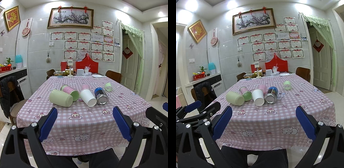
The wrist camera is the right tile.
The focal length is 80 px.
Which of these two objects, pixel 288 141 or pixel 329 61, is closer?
pixel 288 141

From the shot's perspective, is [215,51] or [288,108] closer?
[288,108]

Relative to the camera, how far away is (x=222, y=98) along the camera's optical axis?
1.947 ft

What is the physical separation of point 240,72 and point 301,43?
150.7 cm

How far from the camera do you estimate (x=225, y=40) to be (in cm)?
155.7

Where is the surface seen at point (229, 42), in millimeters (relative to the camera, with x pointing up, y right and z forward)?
(951, -713, 1565)

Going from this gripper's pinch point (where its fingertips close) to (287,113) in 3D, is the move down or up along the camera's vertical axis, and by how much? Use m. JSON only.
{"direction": "down", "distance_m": 0.094}

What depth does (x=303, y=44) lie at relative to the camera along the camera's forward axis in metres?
1.410

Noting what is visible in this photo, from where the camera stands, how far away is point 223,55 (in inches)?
65.65

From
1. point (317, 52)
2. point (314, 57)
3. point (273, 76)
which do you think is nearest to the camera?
point (273, 76)

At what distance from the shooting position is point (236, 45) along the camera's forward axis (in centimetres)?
157.5

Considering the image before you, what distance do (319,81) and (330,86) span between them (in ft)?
1.490

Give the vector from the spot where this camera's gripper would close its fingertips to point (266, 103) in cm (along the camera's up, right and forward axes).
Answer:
(-7.5, 3.1, 30.8)

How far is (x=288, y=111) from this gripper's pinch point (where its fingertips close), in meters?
0.259

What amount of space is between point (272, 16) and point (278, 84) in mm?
1605

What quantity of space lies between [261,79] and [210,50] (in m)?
1.593

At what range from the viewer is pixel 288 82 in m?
0.580

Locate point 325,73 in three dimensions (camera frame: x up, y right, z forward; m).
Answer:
(0.333, 1.996, 1.804)

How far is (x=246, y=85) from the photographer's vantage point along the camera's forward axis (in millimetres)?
879

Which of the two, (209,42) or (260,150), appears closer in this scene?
(260,150)

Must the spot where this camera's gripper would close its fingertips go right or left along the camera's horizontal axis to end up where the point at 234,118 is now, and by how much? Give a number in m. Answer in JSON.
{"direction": "left", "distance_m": 0.131}

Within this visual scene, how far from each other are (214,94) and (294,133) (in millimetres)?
1327

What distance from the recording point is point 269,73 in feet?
4.137

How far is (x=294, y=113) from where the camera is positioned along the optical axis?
31.4 centimetres

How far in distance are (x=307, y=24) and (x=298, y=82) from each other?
1.741 metres

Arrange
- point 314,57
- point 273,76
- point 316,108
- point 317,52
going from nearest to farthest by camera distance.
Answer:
point 316,108 → point 273,76 → point 317,52 → point 314,57

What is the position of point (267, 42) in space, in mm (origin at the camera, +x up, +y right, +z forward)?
(860, 154, 1497)
